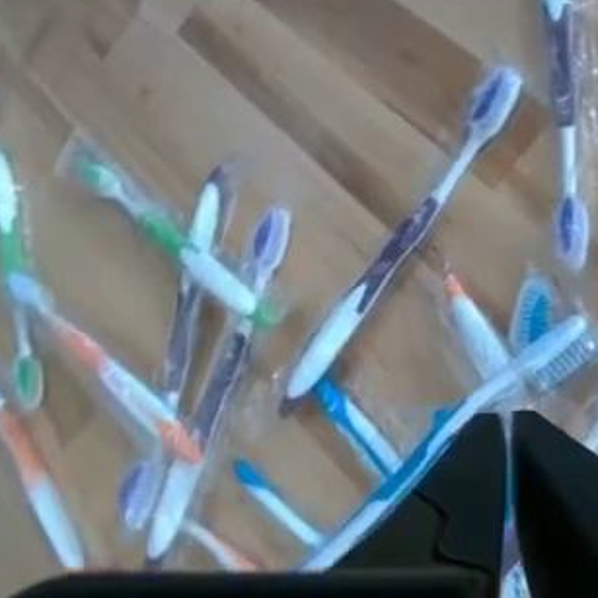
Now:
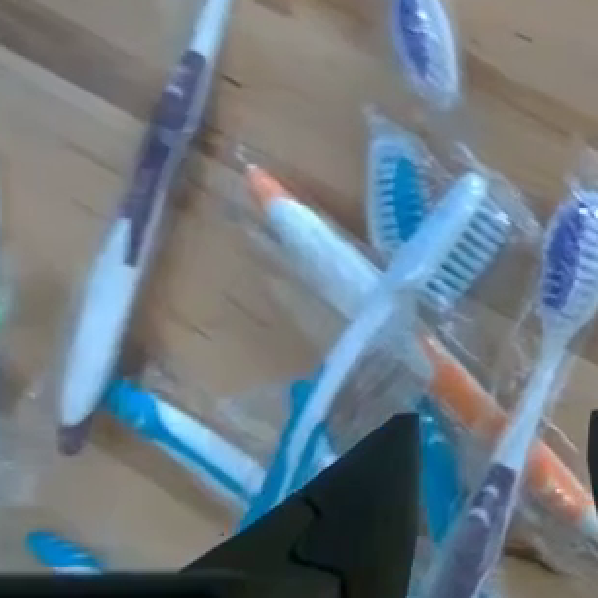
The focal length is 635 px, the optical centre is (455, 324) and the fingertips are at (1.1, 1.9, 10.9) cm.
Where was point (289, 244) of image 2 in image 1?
[459, 326]
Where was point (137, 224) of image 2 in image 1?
[370, 290]
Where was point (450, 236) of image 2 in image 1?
[558, 348]
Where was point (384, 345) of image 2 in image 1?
[501, 400]
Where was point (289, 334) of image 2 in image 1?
[444, 379]
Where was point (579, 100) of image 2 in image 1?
out of view
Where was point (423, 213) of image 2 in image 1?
[546, 329]
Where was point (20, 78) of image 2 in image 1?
[323, 187]
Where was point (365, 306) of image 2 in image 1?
[496, 375]
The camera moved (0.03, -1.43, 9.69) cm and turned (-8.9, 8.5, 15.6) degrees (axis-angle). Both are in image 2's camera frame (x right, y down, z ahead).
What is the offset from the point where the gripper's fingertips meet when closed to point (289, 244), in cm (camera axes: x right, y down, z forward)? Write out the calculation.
In image 1: (459, 326)
Lens distortion: small
Corrected for the turn = (459, 326) rotated by (8.9, -8.5, -15.6) degrees = (351, 239)
Shift in x = 351 - 289 = 62 px
Pixels from centre = 351 - 455 = -104 px
Depth = (focal length × move right - pixels from centre × move ahead) / shift = (635 × 0.03 - (-104) × 9.69) / 62 = (19.05 - (-1007.76)) / 62 = 1026.81 / 62 = 16.6 cm
Right of the camera = (x - centre x) × depth / focal length = (289 - 455) × 16.6 / 635 = -4.3 cm
Down from the camera = (y - centre y) × depth / focal length = (244 - 324) × 16.6 / 635 = -2.1 cm
From the fingertips = (right, down, depth) - fingertips = (-4.3, -2.1, 16.6) - (1.1, 1.9, 10.9) = (-5.4, -4.0, 5.7) cm
Between the fingers? no
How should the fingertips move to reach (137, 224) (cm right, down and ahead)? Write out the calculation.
In image 1: (370, 290)
Lens distortion: small
Corrected for the turn = (370, 290) rotated by (8.9, -8.5, -15.6) degrees = (250, 227)
Shift in x = 250 - 137 = 113 px
Pixels from centre = 250 - 455 = -205 px
Depth = (focal length × move right - pixels from centre × move ahead) / shift = (635 × 0.03 - (-205) × 9.69) / 113 = (19.05 - (-1986.45)) / 113 = 2005.5 / 113 = 17.7 cm
Right of the camera = (x - centre x) × depth / focal length = (137 - 455) × 17.7 / 635 = -8.9 cm
Down from the camera = (y - centre y) × depth / focal length = (224 - 324) × 17.7 / 635 = -2.8 cm
From the fingertips = (right, down, depth) - fingertips = (-8.9, -2.8, 17.7) - (1.1, 1.9, 10.9) = (-10.0, -4.7, 6.8) cm
Between the fingers? no
